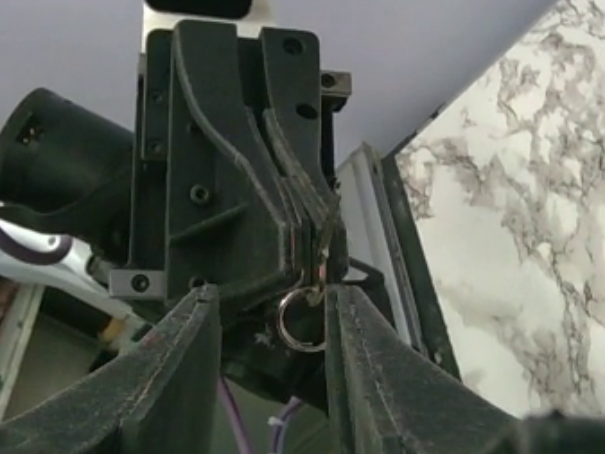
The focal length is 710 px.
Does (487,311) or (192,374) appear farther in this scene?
(487,311)

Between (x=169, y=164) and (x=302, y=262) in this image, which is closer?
(x=302, y=262)

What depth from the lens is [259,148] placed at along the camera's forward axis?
197 mm

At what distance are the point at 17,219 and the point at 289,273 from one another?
197 mm

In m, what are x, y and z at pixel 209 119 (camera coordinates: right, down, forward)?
(-0.028, -0.032, 0.208)

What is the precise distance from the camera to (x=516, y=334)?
45.0 centimetres

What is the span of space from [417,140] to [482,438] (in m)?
0.61

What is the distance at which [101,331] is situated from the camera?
297.1cm

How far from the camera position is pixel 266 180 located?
18.0 centimetres

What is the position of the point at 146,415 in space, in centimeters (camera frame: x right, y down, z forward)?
(-1.9, 2.3, 8.5)

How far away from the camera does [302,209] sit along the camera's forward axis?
0.551 feet

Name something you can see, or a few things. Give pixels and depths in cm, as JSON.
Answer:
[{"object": "thin silver key", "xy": [322, 246], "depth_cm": 16.0}]

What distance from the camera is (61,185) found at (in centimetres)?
30.1

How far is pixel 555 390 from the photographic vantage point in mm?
405

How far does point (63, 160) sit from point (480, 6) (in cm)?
47.8

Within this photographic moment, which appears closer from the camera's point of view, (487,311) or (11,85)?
(487,311)

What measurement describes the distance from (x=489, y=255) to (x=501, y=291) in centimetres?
3.6

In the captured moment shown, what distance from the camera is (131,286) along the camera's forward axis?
0.23 meters
